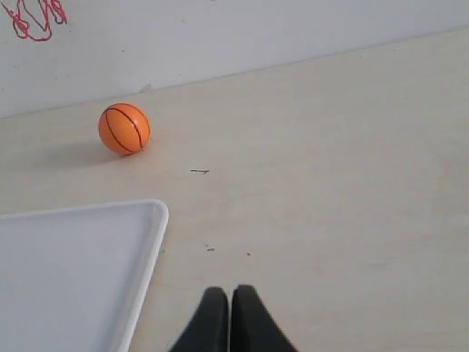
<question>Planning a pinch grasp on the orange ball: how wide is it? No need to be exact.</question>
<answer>2 inches.</answer>
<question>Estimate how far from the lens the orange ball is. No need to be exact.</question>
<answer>20 inches.</answer>
